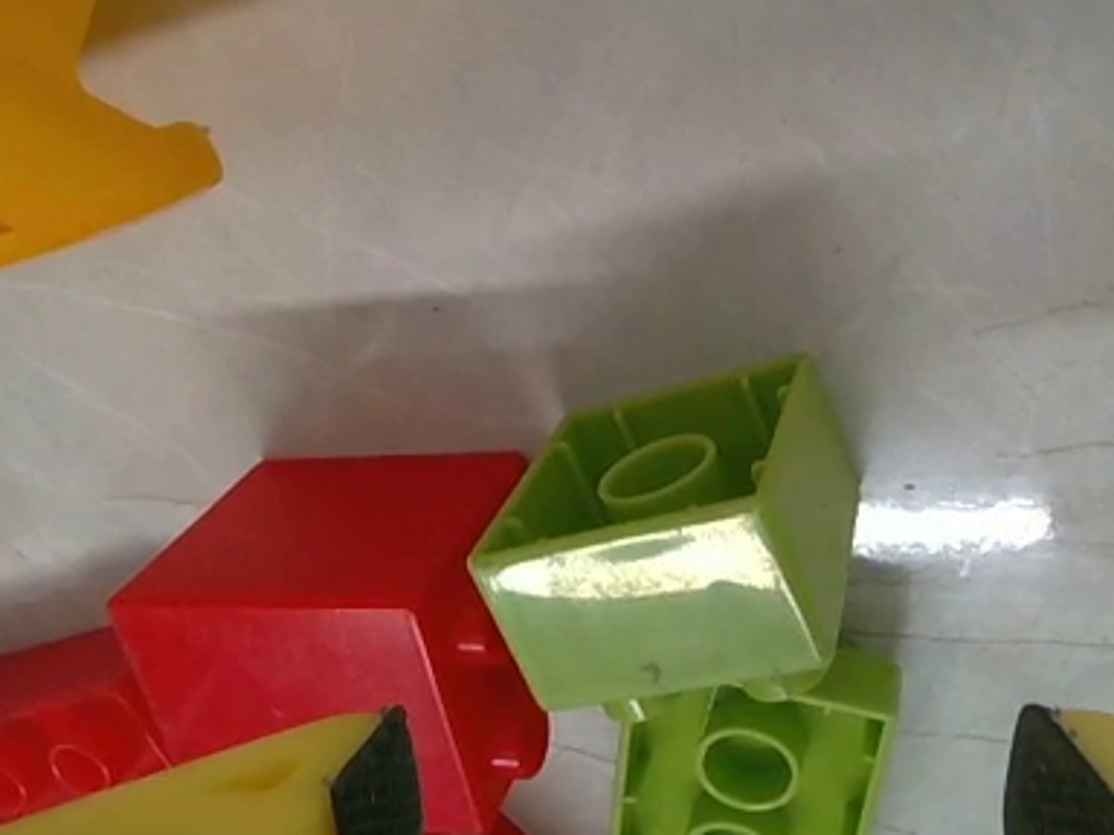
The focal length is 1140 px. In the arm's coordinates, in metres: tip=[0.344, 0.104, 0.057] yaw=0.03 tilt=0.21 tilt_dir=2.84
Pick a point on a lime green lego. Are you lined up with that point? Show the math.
Lime green lego: pixel (668, 549)
Spot straight below the gripper: (741, 656)
Error right in the picture ≈ -0.007 m
Error up in the picture ≈ 0.010 m
Picture right, in the arm's axes = (cos(yaw), sin(yaw)) = (cos(0.03), sin(0.03)) = (1.000, 0.030)
Picture up, in the arm's axes = (-sin(yaw), cos(yaw)) = (-0.030, 1.000)
Move = error right × picture right + error up × picture up = -0.007 × (1.000, 0.030) + 0.010 × (-0.030, 1.000) = (-0.007, 0.010) m
Goal = tip + move = (0.344, 0.104) + (-0.007, 0.010) = (0.337, 0.114) m
Length of the move = √((-0.007)² + 0.010²) = 0.012 m
Lined up (within 0.02 m)? 0.012 < 0.02, so yes
